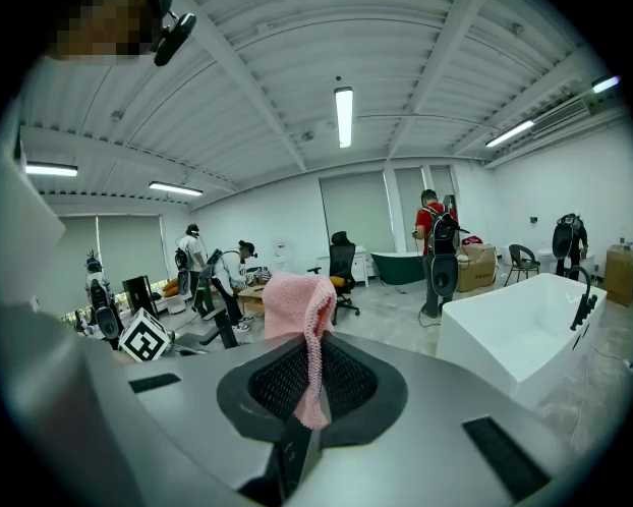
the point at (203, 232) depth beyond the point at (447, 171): 3.3 feet.
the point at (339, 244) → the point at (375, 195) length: 6.2 feet.
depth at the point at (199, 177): 7.8 feet.
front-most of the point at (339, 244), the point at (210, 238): The point at (339, 244).
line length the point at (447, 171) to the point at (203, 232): 22.4 feet.
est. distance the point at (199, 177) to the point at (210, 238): 6.4 feet.
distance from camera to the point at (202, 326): 6.8 feet.
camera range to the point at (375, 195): 10.9 feet.
